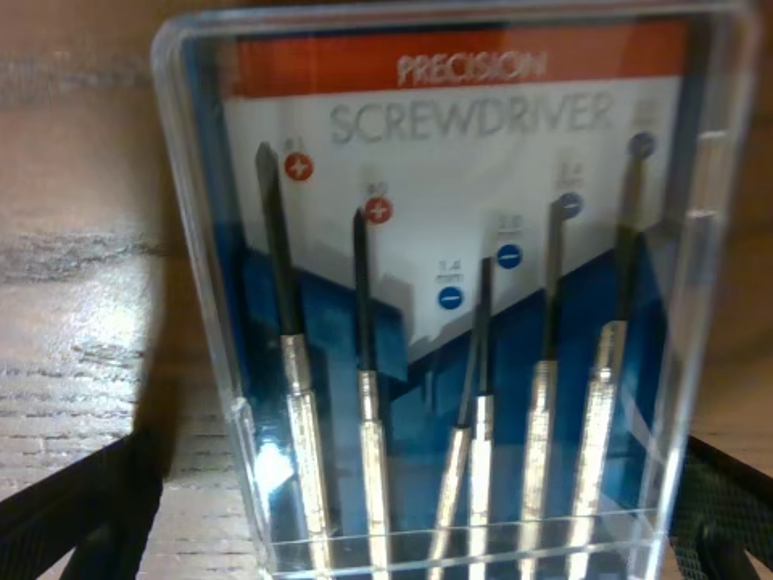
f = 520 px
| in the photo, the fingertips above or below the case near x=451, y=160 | below |
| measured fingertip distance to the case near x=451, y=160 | 2 in |
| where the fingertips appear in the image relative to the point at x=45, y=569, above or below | above |
